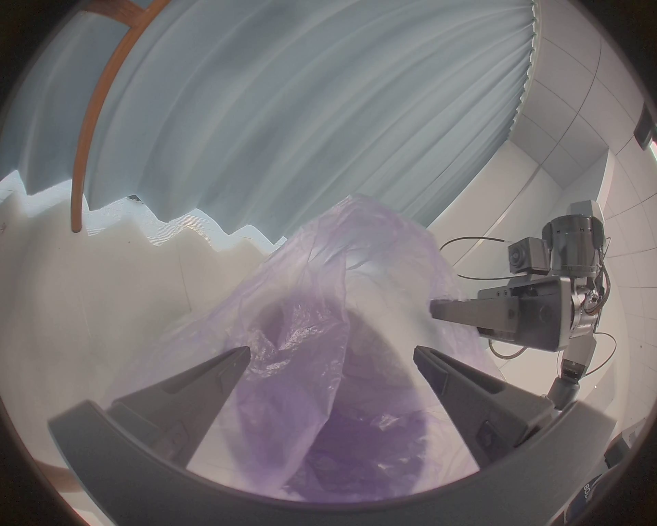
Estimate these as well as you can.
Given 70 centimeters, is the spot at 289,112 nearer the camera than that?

yep

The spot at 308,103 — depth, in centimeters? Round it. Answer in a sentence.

In this image, the depth of the spot at 308,103 is roughly 36 centimeters.

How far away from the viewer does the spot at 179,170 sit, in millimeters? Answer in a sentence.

Seen from the camera, the spot at 179,170 lies at a depth of 281 millimeters.

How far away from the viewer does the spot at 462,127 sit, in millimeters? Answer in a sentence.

The distance from the camera to the spot at 462,127 is 721 millimeters.

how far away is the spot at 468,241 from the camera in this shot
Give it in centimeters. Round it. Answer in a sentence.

In camera coordinates, the spot at 468,241 has a depth of 174 centimeters.

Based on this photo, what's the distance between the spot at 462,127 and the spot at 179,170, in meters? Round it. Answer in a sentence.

The Euclidean distance from the spot at 462,127 to the spot at 179,170 measures 1.34 meters.

